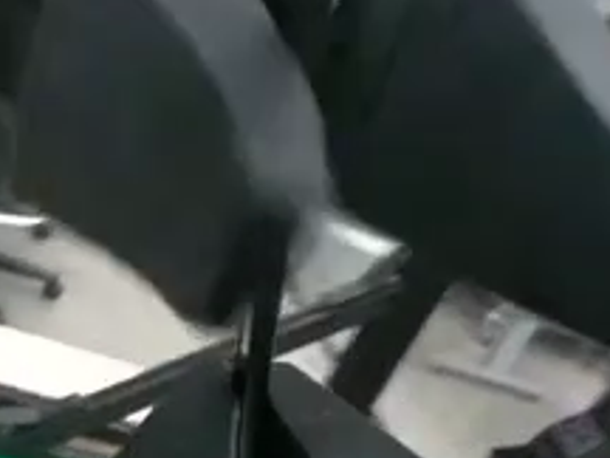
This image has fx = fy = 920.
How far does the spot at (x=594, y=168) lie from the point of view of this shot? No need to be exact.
3 in.

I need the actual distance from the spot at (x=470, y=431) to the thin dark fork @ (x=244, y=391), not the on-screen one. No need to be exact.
144 in.

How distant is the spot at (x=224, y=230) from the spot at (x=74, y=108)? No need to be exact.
1 in.

